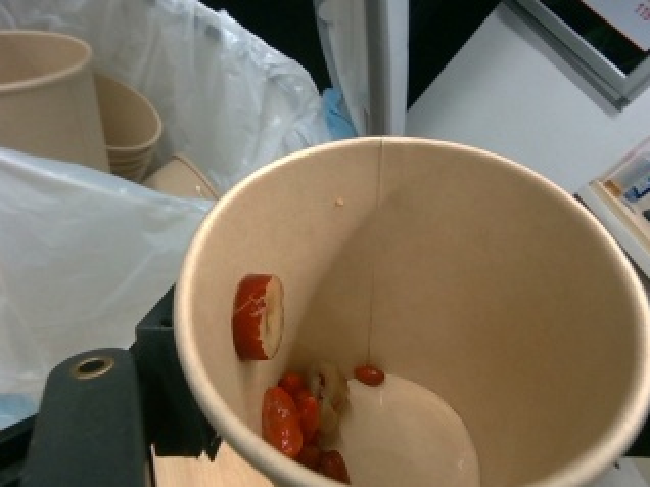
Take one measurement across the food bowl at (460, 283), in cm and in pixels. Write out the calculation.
Real size ≈ 7.3 cm
Edge pixels: (176, 313), (648, 313)
Apparent size = 648 - 176 = 472 px
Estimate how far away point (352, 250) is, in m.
0.12
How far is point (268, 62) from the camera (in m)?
0.29
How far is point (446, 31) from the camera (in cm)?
139.3
